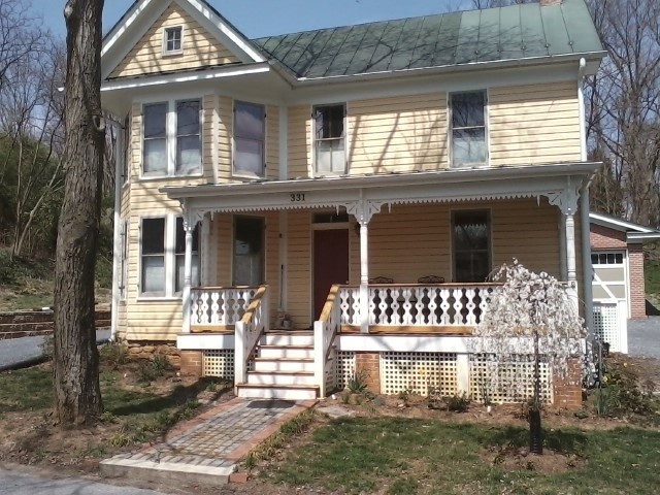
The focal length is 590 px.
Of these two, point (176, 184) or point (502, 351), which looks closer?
point (502, 351)

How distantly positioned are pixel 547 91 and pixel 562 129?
892 mm

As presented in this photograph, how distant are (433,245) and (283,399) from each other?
5088 mm

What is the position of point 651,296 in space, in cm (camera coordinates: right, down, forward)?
(1464, 223, 2703)

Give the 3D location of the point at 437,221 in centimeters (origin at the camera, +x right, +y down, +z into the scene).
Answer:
(238, -58, 1312)

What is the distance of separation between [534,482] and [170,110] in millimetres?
10718

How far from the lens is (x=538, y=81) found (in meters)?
12.7

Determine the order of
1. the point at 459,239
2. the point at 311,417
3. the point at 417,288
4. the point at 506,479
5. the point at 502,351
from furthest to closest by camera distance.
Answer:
the point at 459,239
the point at 417,288
the point at 311,417
the point at 502,351
the point at 506,479

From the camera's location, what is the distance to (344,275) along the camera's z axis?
1365 centimetres

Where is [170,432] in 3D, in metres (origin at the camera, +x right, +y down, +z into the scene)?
(-2.16, 2.51, 8.05)

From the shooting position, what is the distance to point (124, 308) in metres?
13.8

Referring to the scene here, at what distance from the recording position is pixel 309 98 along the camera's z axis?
45.4 ft

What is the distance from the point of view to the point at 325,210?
45.0 feet

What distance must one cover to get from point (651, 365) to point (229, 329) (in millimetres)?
9120

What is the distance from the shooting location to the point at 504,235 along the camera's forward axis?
12750mm

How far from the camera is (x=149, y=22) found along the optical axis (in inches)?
549

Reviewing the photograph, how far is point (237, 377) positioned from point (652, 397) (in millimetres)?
6837

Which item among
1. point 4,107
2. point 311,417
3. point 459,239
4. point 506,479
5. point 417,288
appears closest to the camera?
point 506,479

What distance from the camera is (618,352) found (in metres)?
14.6

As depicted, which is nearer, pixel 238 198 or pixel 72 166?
pixel 72 166

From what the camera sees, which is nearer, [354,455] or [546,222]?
[354,455]

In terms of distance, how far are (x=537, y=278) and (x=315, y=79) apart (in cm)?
808

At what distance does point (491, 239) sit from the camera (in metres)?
12.8
